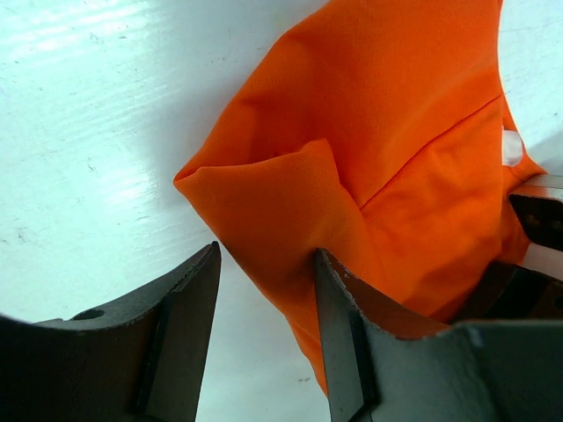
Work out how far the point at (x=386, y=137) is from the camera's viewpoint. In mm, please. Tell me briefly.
170 mm from the camera.
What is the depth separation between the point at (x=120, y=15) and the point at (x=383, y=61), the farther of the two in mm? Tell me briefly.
Something like 22 mm.
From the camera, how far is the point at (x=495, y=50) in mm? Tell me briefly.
Roughly 169 mm from the viewpoint.
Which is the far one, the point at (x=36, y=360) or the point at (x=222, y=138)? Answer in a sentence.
The point at (x=222, y=138) is the more distant one.
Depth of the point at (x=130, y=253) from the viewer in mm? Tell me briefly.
Somewhere near 182 mm.
